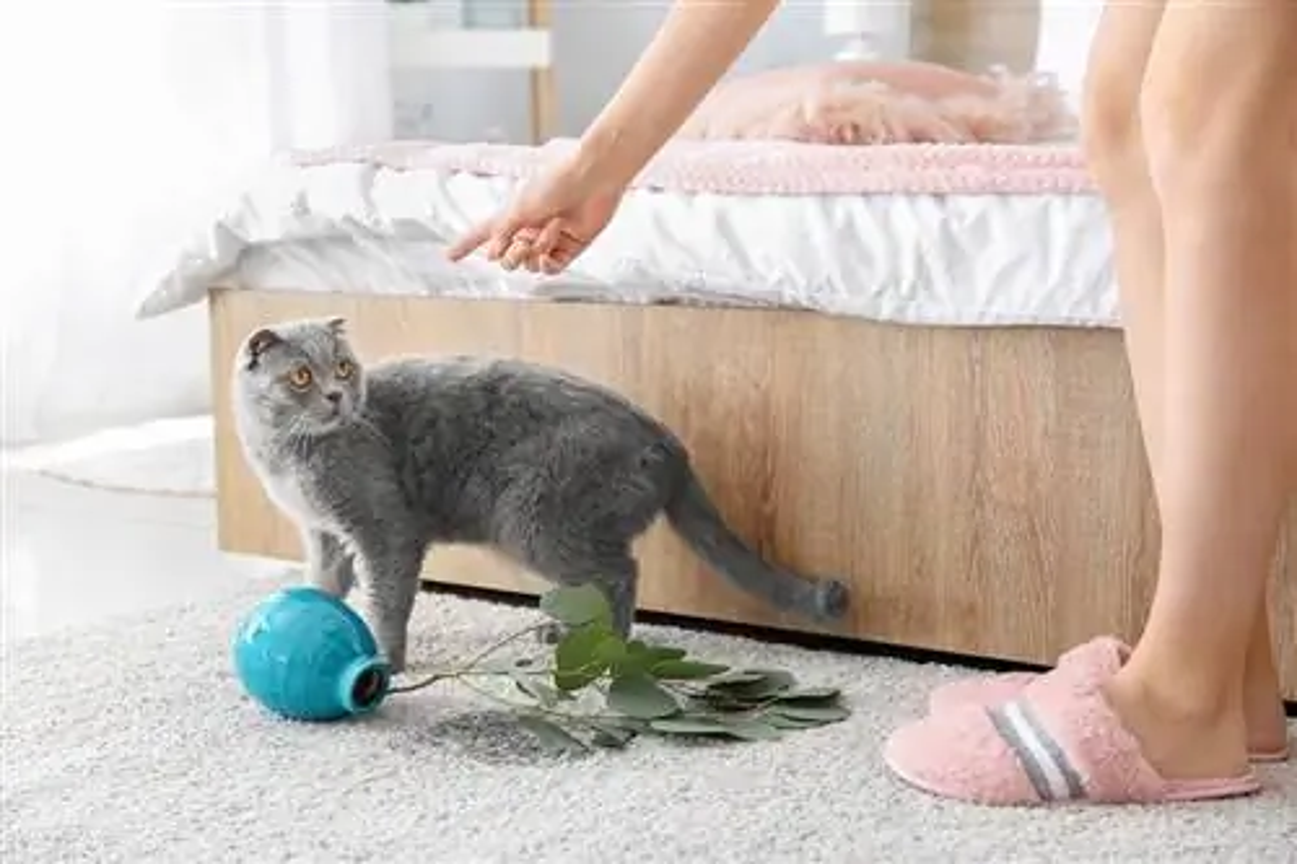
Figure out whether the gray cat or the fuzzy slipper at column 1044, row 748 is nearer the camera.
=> fuzzy slipper
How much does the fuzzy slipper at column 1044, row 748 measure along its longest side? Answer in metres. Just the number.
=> 0.25
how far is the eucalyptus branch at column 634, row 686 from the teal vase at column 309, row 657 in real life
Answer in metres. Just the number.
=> 0.24
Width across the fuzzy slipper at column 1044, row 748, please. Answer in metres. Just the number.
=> 0.09
